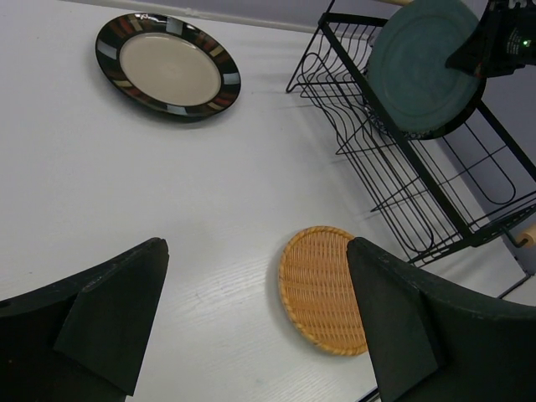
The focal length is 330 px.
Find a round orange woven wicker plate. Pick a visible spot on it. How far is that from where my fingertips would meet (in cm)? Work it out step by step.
Where the fingertips would meet: pixel (257, 241), depth ~ 14.9 cm
Round orange woven wicker plate: pixel (319, 301), depth ~ 43.7 cm
Ahead = object depth - fingertip depth = 43.7 - 14.9 = 28.8 cm
Right of the fingertips ~ 7.1 cm
Down from the fingertips ~ 11.1 cm
Straight-line distance = sqrt(ahead**2 + right**2 + down**2) = sqrt(28.8**2 + 7.1**2 + 11.1**2) = 31.7 cm
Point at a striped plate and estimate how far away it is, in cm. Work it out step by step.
Position in the image: (159, 59)
Edges: (100, 31), (235, 99)
Span in pixels = sqrt((235 - 100)**2 + (99 - 31)**2) = 151 px
Physical span ~ 21.9 cm
Distance = focal length * physical span / span in pixels = 330 * 21.9 / 151 = 47.9 cm
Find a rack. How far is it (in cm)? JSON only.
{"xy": [417, 190], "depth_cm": 65.2}
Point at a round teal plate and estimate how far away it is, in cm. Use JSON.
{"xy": [423, 94], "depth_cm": 56.5}
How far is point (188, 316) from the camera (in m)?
0.37
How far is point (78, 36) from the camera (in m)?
0.49
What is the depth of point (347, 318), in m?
0.44
